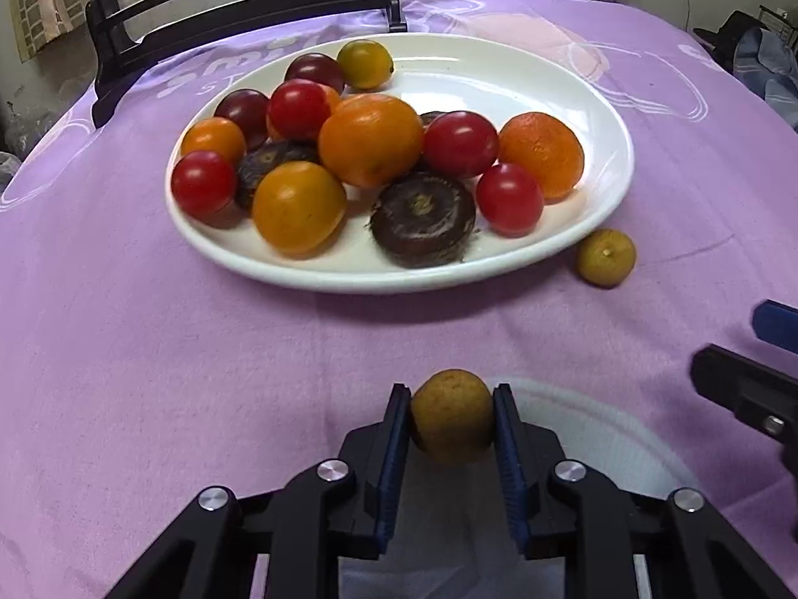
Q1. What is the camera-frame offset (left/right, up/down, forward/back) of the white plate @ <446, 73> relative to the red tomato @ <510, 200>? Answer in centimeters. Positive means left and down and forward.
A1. 2.6, -12.8, 10.6

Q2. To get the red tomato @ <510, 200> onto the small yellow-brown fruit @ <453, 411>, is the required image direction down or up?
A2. down

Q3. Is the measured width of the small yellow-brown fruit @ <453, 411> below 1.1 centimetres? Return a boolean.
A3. False

